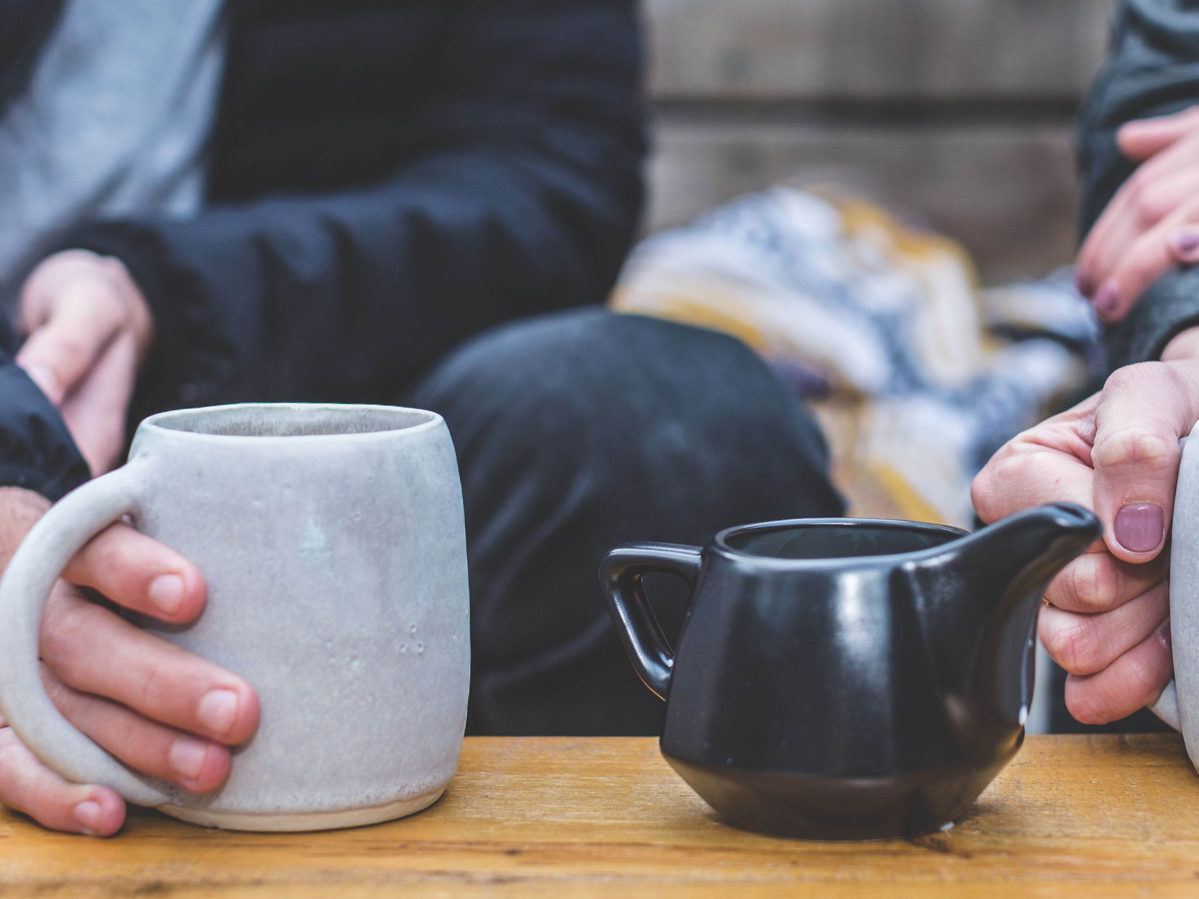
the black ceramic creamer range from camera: 21.6 inches.
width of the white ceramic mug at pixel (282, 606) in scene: 4.9 inches.
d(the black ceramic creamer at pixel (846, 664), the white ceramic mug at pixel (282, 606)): 6.0 inches.
